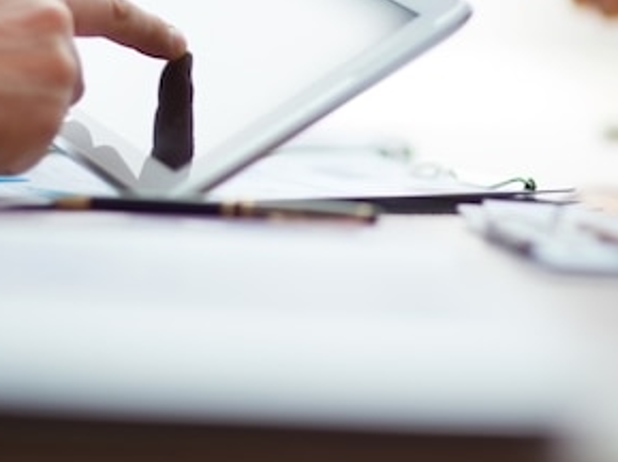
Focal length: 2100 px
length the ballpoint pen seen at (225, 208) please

14.3 cm.

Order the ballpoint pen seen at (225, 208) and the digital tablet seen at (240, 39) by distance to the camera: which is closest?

The ballpoint pen is nearer the lens.

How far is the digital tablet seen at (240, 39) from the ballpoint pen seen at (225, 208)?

Straight line: 16.5 cm.

